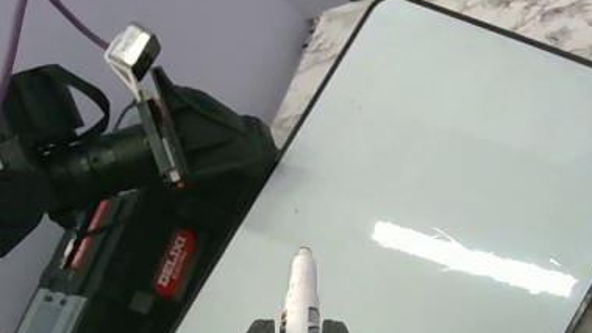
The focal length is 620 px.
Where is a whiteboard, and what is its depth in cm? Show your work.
Location: (458, 177)
Edge pixels: (281, 156), (576, 320)
Apparent span = √((576 − 281)² + (320 − 156)²) = 338 px
Physical span ≈ 29.1 cm
Depth = focal length × physical span ÷ apparent span = 620 × 29.1 ÷ 338 = 53.4 cm
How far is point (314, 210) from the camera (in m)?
0.549
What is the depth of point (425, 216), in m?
0.520
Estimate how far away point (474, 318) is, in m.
0.490
